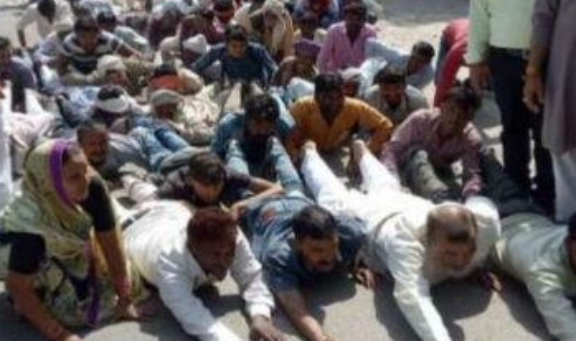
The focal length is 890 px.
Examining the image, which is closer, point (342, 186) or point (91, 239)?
point (91, 239)

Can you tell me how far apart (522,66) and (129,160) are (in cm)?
251

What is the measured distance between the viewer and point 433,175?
17.2 feet

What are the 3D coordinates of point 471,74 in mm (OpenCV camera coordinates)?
(1049, -550, 5114)

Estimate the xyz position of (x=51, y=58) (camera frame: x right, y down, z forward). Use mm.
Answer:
(-2044, -971, 7622)

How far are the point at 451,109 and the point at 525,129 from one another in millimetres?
505

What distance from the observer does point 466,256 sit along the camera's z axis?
12.7 ft

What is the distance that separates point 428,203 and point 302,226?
0.97m

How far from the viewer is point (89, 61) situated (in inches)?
295

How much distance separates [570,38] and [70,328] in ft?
8.47

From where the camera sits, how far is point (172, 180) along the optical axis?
487cm

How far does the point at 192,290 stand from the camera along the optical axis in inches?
150

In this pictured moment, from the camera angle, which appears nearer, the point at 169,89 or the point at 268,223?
the point at 268,223

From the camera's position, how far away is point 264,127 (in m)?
5.38

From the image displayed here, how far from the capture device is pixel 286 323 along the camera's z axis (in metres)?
3.80

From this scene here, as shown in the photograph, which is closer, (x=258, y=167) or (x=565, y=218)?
(x=565, y=218)

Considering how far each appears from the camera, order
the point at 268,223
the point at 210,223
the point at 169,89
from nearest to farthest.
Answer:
1. the point at 210,223
2. the point at 268,223
3. the point at 169,89

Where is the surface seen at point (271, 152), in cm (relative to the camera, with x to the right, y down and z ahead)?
(-10, -11, 537)

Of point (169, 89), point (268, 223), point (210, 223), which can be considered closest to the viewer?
point (210, 223)

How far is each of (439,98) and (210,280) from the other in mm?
2895

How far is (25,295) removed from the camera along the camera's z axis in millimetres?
3443

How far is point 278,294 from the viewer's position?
3.83m

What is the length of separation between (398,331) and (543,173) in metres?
1.69
